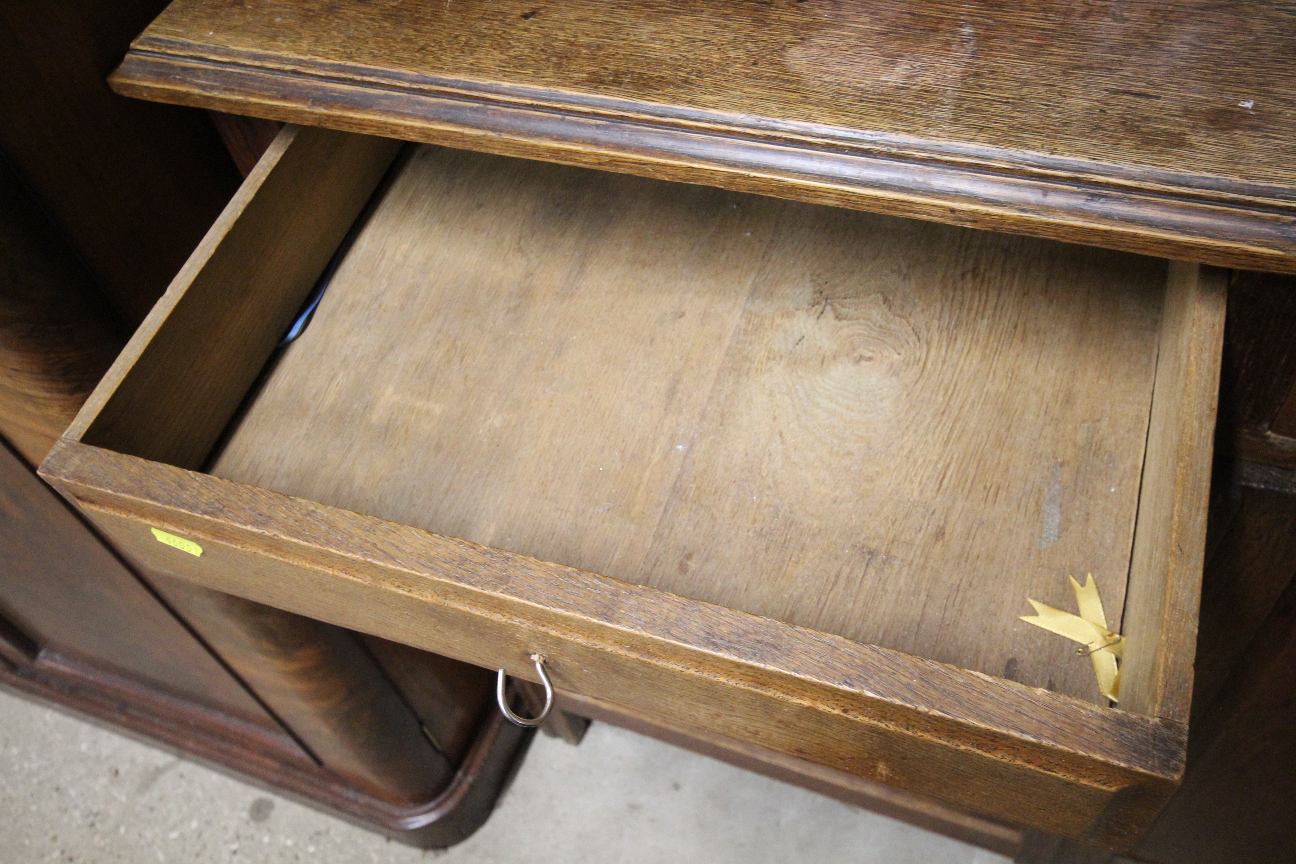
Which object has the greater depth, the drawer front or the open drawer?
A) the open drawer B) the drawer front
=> A)
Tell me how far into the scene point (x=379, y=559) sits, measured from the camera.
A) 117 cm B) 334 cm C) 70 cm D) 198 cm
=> C)
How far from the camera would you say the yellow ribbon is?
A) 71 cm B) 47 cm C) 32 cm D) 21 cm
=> A)
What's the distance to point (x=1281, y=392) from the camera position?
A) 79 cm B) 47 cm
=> A)
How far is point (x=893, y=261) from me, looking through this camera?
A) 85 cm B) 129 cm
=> A)
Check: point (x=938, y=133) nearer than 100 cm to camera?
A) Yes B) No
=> A)
